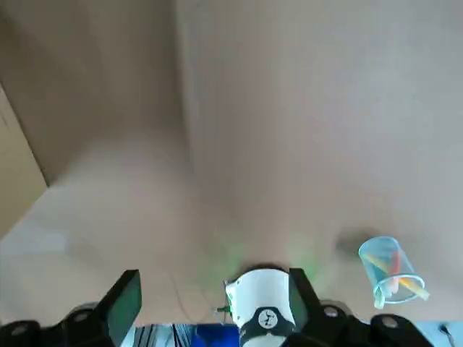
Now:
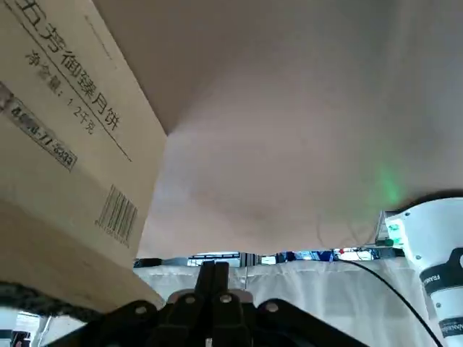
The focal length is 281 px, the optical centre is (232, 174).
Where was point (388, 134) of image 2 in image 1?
[207, 210]
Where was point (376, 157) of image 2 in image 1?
[205, 228]
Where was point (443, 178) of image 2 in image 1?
[259, 254]
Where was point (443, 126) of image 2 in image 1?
[241, 210]
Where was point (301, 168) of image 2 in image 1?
[153, 231]
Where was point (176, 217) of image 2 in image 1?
[51, 269]
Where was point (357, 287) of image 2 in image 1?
out of view
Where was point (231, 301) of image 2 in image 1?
on the gripper
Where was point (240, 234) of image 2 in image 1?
hidden
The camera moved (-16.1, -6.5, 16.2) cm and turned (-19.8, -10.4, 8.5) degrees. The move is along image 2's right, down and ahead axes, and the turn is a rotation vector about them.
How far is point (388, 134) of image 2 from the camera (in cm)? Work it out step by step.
In image 1: (207, 210)
Lens distortion: small
Without the rotation = (207, 210) rotated by (19.8, 10.4, -8.5) degrees = (257, 111)
Disparity in x = 257 − 388 = -131 px
Pixels from centre = 257 − 232 = 25 px
Depth = (focal length × move right − pixels from centre × move ahead) ÷ disparity = (281 × (-16.1) − 25 × 16.2) ÷ (-131) = (-4524.1 − 405) ÷ (-131) = -4929.1 ÷ (-131) = 37.6 cm
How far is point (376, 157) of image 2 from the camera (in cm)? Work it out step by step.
In image 1: (205, 228)
Lens distortion: small
Without the rotation = (205, 228) rotated by (19.8, 10.4, -8.5) degrees = (257, 130)
Disparity in x = 257 − 376 = -119 px
Pixels from centre = 257 − 232 = 25 px
Depth = (focal length × move right − pixels from centre × move ahead) ÷ disparity = (281 × (-16.1) − 25 × 16.2) ÷ (-119) = (-4524.1 − 405) ÷ (-119) = -4929.1 ÷ (-119) = 41.4 cm
